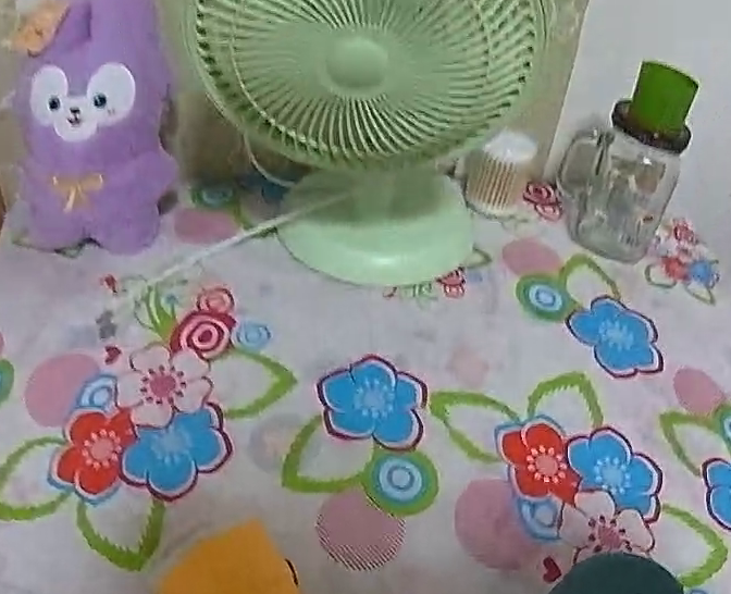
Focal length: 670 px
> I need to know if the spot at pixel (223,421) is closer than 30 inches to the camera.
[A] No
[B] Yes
[B]
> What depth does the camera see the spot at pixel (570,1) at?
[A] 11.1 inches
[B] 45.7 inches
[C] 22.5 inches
[C]
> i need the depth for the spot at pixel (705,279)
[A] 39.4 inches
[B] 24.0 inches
[B]
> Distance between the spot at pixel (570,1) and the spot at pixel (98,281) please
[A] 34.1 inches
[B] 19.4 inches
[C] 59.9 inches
[B]
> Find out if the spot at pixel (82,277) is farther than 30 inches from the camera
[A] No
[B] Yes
[A]
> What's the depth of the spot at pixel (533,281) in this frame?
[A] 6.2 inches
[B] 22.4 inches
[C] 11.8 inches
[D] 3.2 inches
[B]
